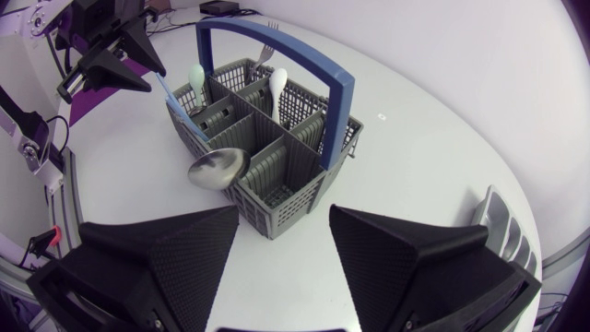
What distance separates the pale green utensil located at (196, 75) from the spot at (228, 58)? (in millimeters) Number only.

349

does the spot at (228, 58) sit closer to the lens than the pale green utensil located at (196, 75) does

no

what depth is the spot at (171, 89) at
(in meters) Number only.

0.448

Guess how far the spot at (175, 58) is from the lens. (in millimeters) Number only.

551

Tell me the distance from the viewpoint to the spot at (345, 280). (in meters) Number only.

0.230

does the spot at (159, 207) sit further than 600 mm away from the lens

no

